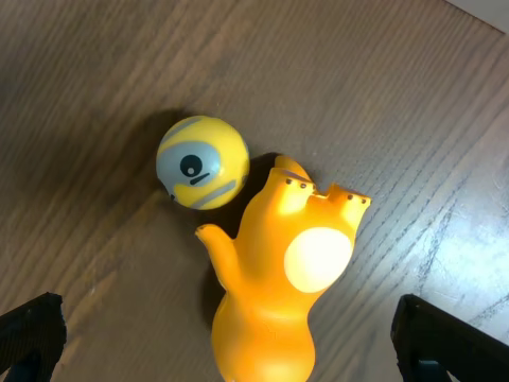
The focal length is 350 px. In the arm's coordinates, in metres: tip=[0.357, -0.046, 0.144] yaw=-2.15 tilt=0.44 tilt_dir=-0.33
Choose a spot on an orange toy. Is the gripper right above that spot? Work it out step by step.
Orange toy: at (278, 265)
Going straight down, the gripper lands at: (241, 245)
Gap right in the picture ≈ 0.021 m
Gap up in the picture ≈ -0.008 m
Picture right, in the arm's axes = (cos(yaw), sin(yaw)) = (cos(-2.15), sin(-2.15)) = (-0.547, -0.837)
Picture up, in the arm's axes = (-sin(yaw), cos(yaw)) = (0.837, -0.547)
Move = gap right · picture right + gap up · picture up = 0.021 · (-0.547, -0.837) + (-0.008) · (0.837, -0.547) = (-0.018, -0.013) m
Goal = tip + move = (0.357, -0.046) + (-0.018, -0.013) = (0.339, -0.059) m
Distance to move = √((-0.018)² + (-0.013)²) = 0.022 m
Lined up (within 0.02 m)? 0.022 ≥ 0.02, so no
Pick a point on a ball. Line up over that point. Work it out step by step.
Ball: at (203, 153)
Going straight down, the gripper lands at: (241, 245)
Gap right in the picture ≈ -0.022 m
Gap up in the picture ≈ 0.052 m
Picture right, in the arm's axes = (cos(yaw), sin(yaw)) = (cos(-2.15), sin(-2.15)) = (-0.547, -0.837)
Picture up, in the arm's axes = (-sin(yaw), cos(yaw)) = (0.837, -0.547)
Move = gap right · picture right + gap up · picture up = -0.022 · (-0.547, -0.837) + 0.052 · (0.837, -0.547) = (0.056, -0.010) m
Goal = tip + move = (0.357, -0.046) + (0.056, -0.010) = (0.413, -0.056) m
Distance to move = √(0.056² + (-0.010)²) = 0.057 m
Lined up before the move (within 0.02 m)? 0.057 ≥ 0.02, so no
